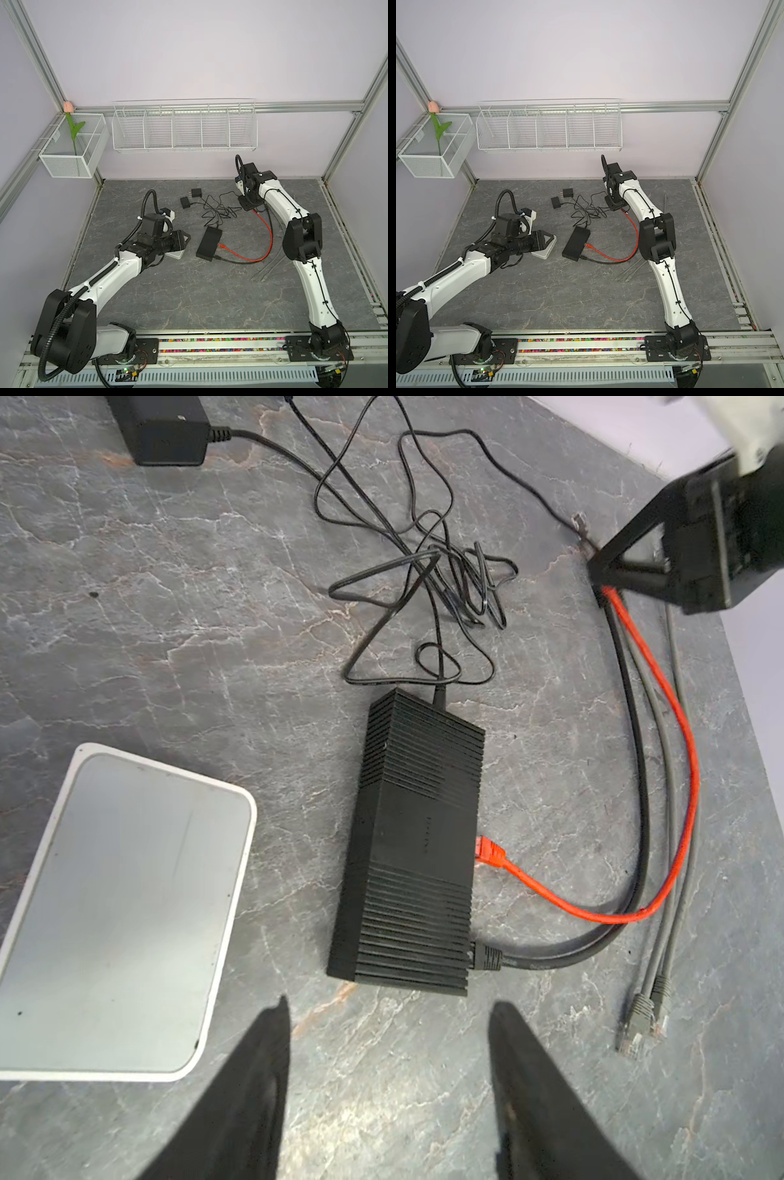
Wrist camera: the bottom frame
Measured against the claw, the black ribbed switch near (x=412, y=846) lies right.
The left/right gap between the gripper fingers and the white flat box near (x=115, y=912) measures 93mm left.
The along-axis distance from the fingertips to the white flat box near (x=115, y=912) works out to 62mm.
